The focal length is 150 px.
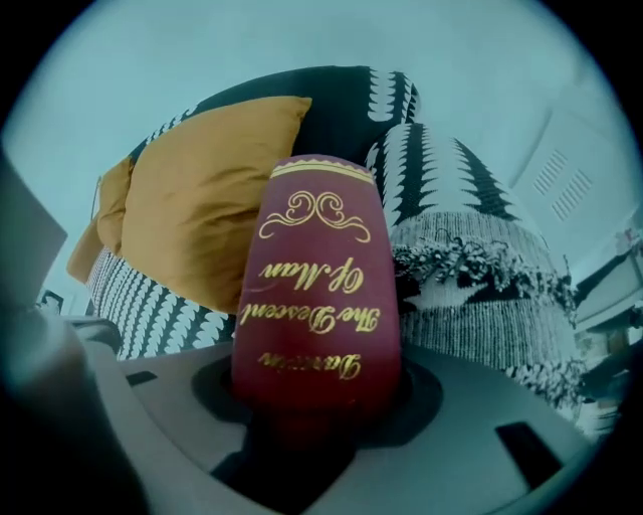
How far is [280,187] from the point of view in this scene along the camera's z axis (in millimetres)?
72

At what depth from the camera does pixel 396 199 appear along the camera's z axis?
123 mm

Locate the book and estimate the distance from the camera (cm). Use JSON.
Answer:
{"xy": [313, 293], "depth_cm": 5.9}

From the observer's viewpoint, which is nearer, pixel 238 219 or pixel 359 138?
pixel 238 219

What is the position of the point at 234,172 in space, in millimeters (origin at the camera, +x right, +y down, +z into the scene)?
(-110, -110, 165)

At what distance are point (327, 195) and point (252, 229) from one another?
15.0cm

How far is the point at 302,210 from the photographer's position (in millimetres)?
67

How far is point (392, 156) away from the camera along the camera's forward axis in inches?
6.47

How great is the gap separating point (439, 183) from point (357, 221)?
0.086m

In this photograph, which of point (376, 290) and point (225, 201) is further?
point (225, 201)

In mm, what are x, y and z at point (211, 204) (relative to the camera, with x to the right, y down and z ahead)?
(-135, -66, 159)

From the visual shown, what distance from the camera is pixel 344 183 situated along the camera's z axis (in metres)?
0.072

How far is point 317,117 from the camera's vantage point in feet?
0.694

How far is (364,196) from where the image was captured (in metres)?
0.074

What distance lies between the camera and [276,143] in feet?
0.600

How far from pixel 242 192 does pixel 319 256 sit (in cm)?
16.7

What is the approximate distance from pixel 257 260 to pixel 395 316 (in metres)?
0.068
